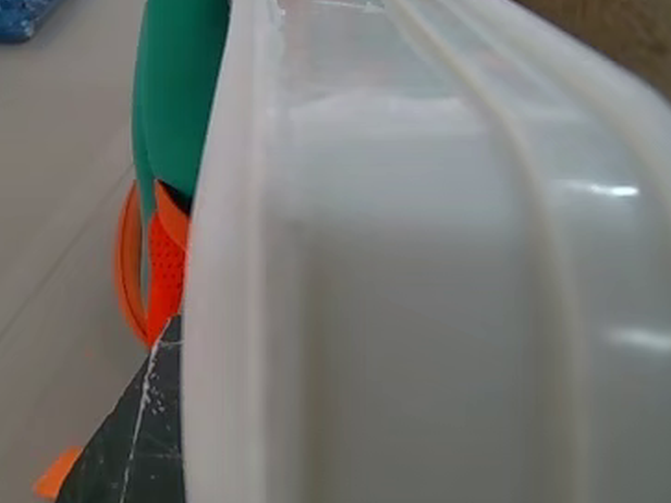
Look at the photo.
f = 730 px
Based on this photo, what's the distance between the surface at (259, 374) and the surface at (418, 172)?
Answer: 0.022 metres
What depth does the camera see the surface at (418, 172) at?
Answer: 0.063 metres
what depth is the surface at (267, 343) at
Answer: 0.055 metres
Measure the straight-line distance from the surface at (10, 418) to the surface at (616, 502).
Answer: 0.291 metres
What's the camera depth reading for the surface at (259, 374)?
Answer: 0.054 metres
